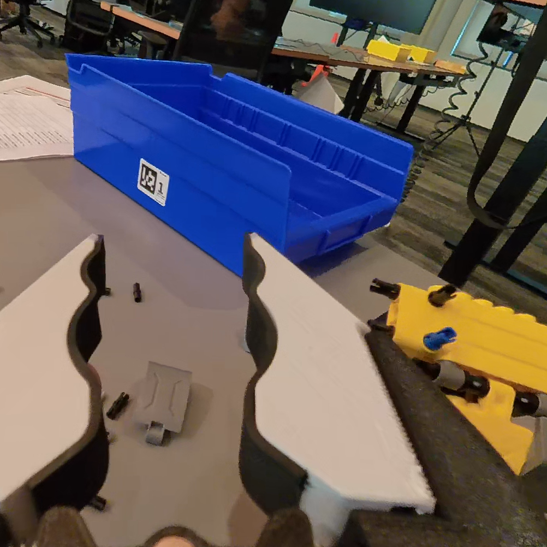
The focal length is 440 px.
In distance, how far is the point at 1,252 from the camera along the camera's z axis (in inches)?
11.17

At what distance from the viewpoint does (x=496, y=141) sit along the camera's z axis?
4.679 feet

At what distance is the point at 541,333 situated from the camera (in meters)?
0.173

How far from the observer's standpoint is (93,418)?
68 millimetres

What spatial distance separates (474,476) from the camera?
2.90 inches

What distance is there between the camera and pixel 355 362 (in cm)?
9.1

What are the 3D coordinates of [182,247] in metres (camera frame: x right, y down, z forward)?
(-0.082, -0.022, 0.371)

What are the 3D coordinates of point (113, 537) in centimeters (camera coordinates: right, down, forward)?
(-6.6, 10.7, 16.6)

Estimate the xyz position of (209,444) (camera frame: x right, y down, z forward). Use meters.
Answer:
(-0.035, 0.088, 0.221)

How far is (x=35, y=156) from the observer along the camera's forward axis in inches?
16.60

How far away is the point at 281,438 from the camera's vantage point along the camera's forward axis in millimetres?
73

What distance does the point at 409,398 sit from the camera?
0.281 feet
